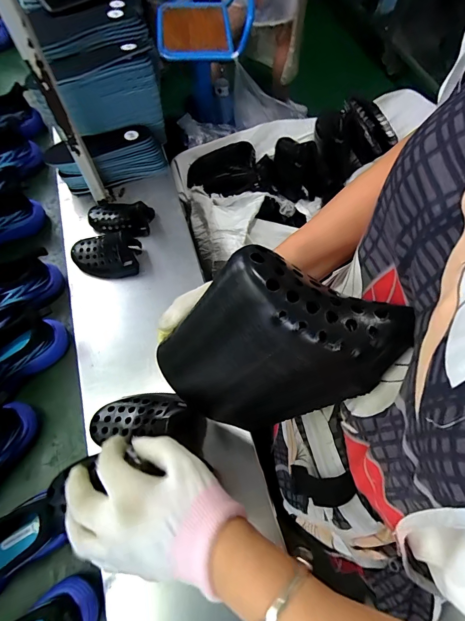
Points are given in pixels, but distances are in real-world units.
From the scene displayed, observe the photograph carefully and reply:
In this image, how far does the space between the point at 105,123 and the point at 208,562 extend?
0.726 metres

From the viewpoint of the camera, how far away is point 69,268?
2.039 ft

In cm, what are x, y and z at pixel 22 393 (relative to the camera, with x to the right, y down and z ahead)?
(-33.1, 13.0, 53.8)

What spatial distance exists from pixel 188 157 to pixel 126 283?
19.02 inches

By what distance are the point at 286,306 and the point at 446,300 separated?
84 millimetres

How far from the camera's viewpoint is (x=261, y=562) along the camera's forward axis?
0.738ft

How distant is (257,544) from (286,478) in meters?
0.270

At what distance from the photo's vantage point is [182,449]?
284 mm

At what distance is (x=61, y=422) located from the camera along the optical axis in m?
0.536

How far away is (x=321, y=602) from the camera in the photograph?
8.92 inches

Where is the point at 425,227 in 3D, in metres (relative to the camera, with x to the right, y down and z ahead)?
(0.102, -0.044, 0.181)

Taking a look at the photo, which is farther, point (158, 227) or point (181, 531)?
point (158, 227)

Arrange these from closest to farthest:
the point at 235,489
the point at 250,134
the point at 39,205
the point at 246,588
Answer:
the point at 246,588, the point at 235,489, the point at 39,205, the point at 250,134

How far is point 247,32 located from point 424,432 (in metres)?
1.396

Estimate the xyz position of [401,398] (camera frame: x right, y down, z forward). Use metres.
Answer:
(0.099, 0.052, 0.201)

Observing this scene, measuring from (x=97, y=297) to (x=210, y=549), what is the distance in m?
0.472

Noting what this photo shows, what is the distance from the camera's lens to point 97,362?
55.9cm

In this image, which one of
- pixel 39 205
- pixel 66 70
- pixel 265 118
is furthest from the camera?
pixel 265 118

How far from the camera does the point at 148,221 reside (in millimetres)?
683

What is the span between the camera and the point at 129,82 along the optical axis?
24.76 inches

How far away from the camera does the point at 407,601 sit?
31.1cm

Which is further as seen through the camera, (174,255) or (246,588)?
(174,255)

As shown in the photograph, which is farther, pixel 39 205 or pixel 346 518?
pixel 39 205
